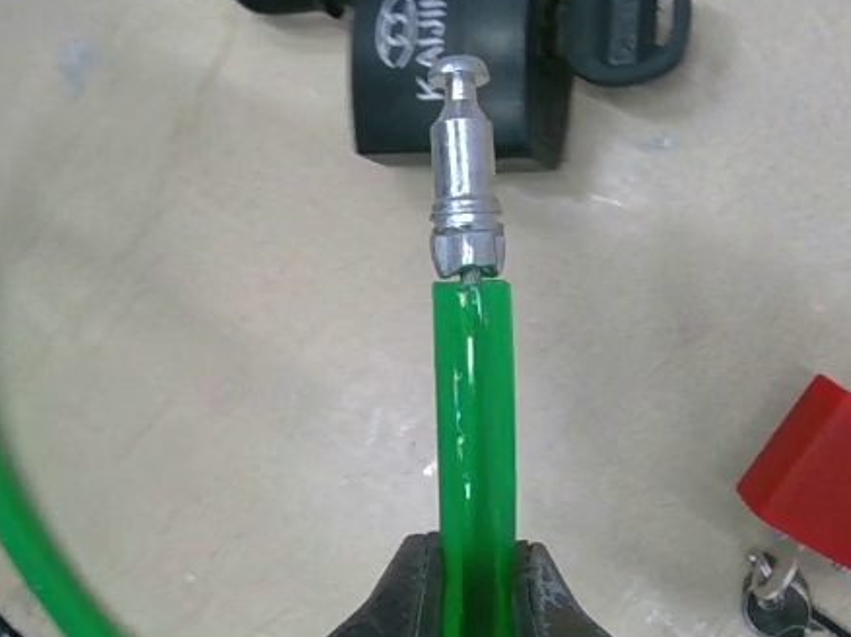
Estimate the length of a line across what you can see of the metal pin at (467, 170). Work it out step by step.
Real size ≈ 3.4 cm
Endpoints: (467, 55), (467, 274)
Apparent size = 274 − 55 = 219 px
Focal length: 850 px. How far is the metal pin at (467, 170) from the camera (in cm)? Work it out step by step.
Distance from the camera = focal length × real size ÷ apparent size = 850 × 3.4 ÷ 219 = 13.2 cm
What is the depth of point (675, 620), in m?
0.20
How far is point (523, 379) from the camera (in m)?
0.21
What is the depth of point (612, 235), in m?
0.20
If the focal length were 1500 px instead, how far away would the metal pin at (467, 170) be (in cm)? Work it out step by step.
Distance from the camera = focal length × real size ÷ apparent size = 1500 × 3.4 ÷ 219 = 23.3 cm
